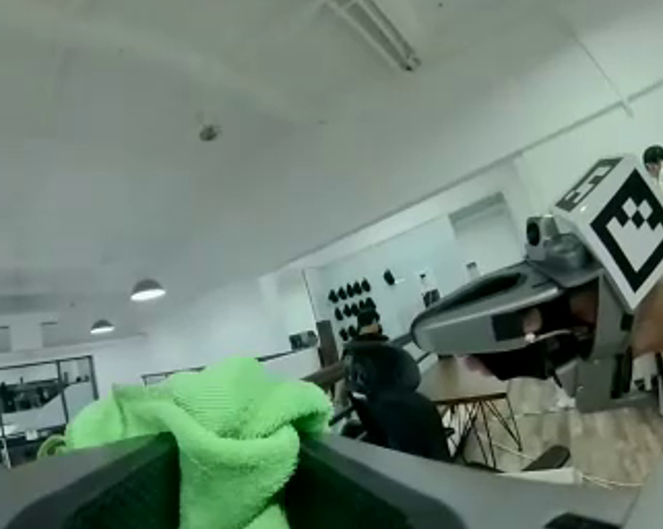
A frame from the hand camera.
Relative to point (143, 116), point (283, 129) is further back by 1.2 m.
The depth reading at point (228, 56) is 2.5 m.
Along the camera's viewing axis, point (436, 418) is 0.9 m out.
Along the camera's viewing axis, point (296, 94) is 3.4 m out.
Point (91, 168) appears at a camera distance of 2.9 m.
